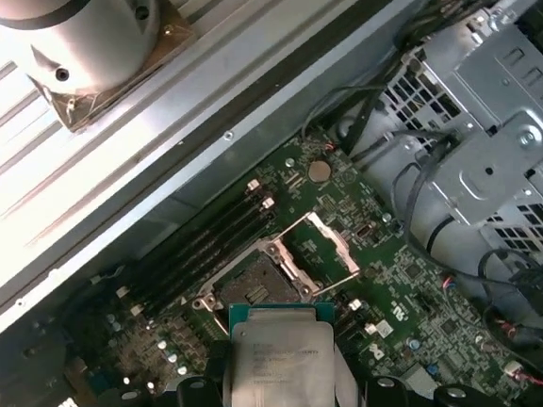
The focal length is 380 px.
1. I need to know: is point <2, 337> nearer the camera than point <330, 192> is?
Yes.
2. The thin silvery cpu cover located at <332, 245> is how far from point <330, 192>?
That's roughly 48 mm.
3. ok so point <392, 90> and point <509, 194>, which one is further away from the camera in this shot
Point <392, 90> sits farther back.
